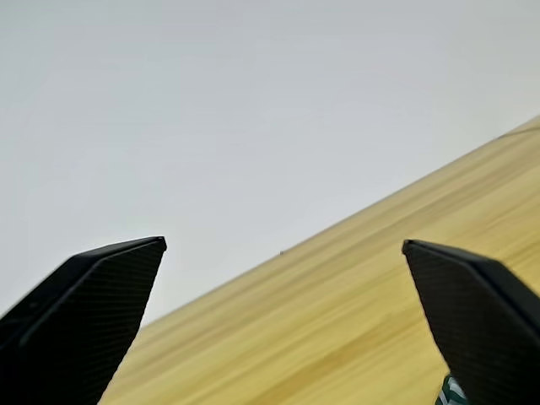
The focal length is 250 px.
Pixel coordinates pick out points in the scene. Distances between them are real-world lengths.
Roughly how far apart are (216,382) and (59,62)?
88.7cm

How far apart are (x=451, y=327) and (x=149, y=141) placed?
2.780 feet

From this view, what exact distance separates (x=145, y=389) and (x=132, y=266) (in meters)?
0.555

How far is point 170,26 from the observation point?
2.340ft

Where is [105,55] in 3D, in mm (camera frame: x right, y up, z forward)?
(-462, 450, 701)

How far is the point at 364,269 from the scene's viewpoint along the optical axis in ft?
1.708

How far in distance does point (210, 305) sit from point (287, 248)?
311mm

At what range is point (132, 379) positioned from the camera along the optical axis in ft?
1.806

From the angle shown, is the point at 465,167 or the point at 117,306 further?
the point at 465,167

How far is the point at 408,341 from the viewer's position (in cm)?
31.2

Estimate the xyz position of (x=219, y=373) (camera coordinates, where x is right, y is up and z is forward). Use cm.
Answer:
(-9.1, -25.9, 42.9)

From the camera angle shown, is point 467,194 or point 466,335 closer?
point 466,335

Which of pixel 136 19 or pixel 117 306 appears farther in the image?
pixel 136 19

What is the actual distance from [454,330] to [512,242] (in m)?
0.448

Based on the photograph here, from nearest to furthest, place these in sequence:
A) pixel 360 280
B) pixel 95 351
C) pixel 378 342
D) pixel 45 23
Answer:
pixel 95 351 → pixel 378 342 → pixel 360 280 → pixel 45 23

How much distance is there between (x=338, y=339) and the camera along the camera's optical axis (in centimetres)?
37.1

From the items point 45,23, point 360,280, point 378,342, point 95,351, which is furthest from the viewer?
point 45,23

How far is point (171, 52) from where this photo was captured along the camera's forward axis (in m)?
0.726

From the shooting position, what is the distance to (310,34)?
77.7 centimetres

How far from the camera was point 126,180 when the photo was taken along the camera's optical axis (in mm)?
768

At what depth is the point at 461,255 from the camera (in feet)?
0.215

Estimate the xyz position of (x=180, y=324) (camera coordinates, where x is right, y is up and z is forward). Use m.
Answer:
(-0.262, -0.296, 0.716)

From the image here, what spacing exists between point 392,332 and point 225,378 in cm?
26.6
